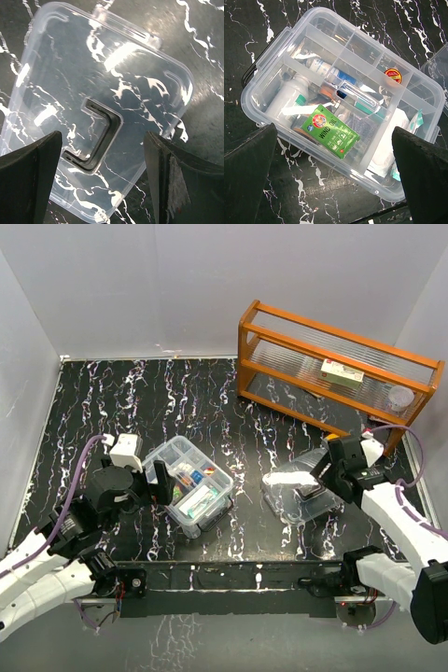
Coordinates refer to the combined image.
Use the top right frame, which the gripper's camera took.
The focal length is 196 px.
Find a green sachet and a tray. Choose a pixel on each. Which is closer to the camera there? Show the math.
Green sachet: pixel (330, 132), depth ≈ 20.8 cm
Tray: pixel (354, 37), depth ≈ 24.7 cm
Compare the depths: 20.8 < 24.7
Closer: green sachet
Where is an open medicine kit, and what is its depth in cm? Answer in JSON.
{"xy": [378, 46], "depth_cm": 24.6}
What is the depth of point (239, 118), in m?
0.307
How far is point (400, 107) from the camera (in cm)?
25.1
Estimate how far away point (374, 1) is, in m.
0.419
